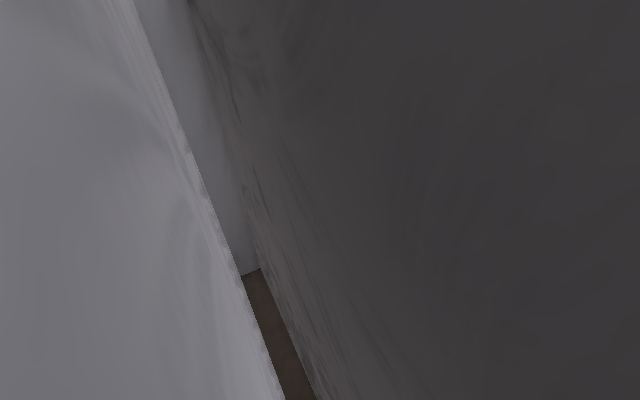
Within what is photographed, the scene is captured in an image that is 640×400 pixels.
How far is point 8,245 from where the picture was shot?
2.6 centimetres

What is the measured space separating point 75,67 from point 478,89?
16.5cm

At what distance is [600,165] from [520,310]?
0.100 m

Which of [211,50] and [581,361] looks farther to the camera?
[211,50]

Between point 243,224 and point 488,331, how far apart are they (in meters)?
1.733

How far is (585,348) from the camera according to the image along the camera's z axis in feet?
0.480

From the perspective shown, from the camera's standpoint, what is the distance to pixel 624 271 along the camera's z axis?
0.120m

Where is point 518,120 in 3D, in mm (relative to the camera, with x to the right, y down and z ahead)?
(95, -38, 138)

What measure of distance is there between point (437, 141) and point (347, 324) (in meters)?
0.439

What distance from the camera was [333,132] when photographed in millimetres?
319

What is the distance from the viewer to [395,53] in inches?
7.69

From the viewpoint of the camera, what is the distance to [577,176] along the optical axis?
0.124 metres

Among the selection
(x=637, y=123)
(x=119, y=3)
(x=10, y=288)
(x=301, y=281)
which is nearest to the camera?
(x=10, y=288)

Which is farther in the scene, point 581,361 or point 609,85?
point 581,361

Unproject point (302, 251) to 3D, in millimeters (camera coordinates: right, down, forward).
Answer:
(-41, 120, 670)

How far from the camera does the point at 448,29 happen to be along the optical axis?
0.155 metres

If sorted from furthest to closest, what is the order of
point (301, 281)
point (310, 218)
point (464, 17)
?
point (301, 281), point (310, 218), point (464, 17)

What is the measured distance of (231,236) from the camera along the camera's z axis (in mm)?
1849

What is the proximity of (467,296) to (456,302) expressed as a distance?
0.055 ft

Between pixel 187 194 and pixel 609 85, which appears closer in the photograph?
pixel 609 85

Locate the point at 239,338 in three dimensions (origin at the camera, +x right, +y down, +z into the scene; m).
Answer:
(-0.060, 0.103, 0.215)

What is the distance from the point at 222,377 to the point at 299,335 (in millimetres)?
1372

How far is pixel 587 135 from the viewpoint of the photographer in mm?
116
